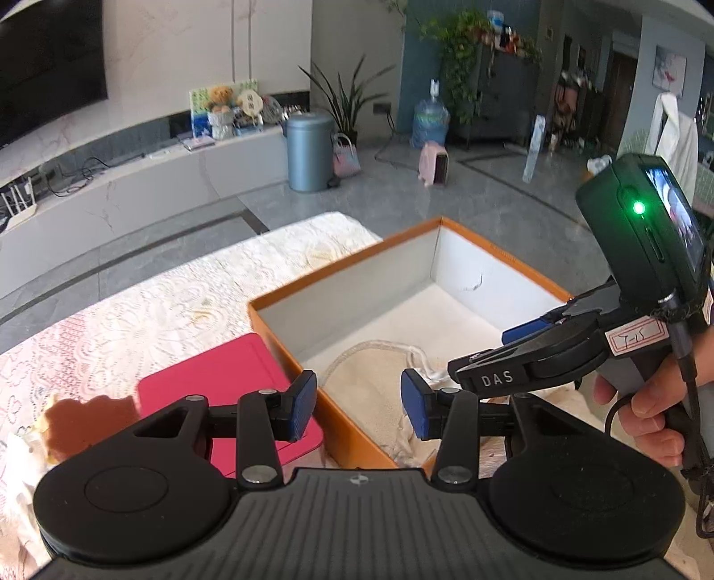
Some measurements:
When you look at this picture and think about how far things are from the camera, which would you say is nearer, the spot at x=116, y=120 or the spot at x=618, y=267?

the spot at x=618, y=267

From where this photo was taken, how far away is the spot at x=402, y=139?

about 7.9 ft

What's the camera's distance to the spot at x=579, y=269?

about 4.4 ft

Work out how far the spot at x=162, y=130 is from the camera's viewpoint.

about 4.5 ft

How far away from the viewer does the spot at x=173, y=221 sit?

about 4.7 ft

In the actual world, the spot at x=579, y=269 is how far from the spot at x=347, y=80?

about 5.8 ft

